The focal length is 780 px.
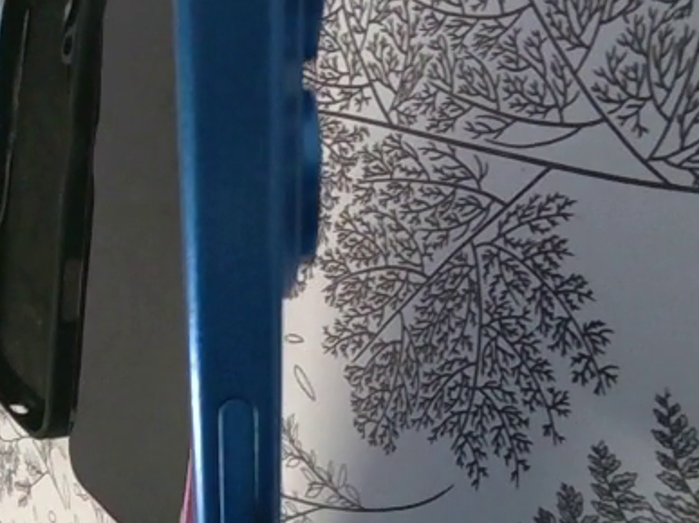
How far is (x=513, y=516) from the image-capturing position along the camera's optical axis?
0.412 feet

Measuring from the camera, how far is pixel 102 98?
0.218 meters

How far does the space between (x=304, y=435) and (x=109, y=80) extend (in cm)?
11.7

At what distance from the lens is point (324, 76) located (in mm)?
162

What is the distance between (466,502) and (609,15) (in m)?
0.078

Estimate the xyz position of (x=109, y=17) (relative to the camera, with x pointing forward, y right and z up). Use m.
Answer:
(0.212, -0.067, 0.067)

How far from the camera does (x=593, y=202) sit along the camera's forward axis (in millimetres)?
119

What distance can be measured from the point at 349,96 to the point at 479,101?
0.031 m

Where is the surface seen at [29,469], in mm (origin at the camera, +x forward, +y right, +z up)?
(271, -119, -78)

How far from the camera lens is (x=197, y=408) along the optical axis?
62mm

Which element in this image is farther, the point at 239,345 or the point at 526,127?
the point at 526,127

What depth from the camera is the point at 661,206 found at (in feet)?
0.369

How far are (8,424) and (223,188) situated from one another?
273 millimetres

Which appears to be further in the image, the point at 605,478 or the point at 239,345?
the point at 605,478

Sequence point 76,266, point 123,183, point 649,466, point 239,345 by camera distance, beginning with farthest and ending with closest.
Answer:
point 76,266 → point 123,183 → point 649,466 → point 239,345

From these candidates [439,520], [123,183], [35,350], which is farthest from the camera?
[35,350]

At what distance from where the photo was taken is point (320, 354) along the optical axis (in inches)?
6.30

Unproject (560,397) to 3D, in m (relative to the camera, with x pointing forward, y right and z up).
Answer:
(0.121, 0.031, -0.021)

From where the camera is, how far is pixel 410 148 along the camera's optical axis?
14.5cm

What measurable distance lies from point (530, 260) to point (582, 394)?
0.022 metres

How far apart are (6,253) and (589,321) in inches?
9.00

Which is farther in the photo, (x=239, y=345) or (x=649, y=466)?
(x=649, y=466)

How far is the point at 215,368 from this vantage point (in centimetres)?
6.0
